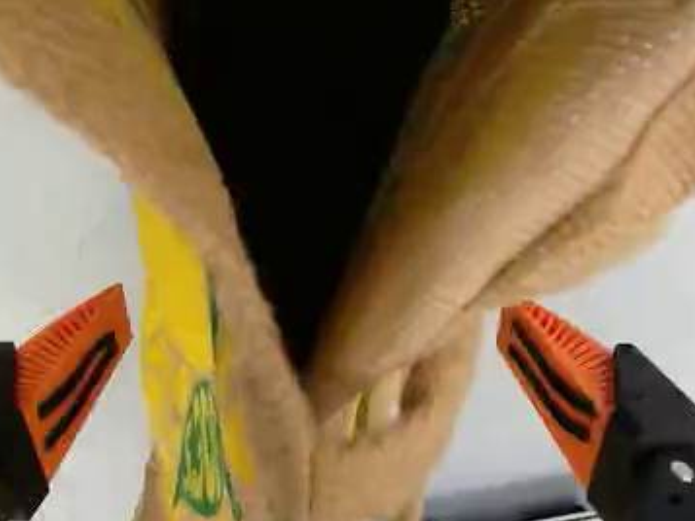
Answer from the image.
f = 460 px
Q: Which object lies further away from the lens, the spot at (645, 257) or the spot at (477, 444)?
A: The spot at (477, 444).
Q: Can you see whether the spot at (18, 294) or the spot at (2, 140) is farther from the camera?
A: The spot at (18, 294).
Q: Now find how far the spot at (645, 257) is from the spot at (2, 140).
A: 517 millimetres.
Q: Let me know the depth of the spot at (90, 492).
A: 488 millimetres.
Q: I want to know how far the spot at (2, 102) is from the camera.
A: 304 millimetres.
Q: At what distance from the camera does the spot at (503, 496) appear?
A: 536 millimetres.
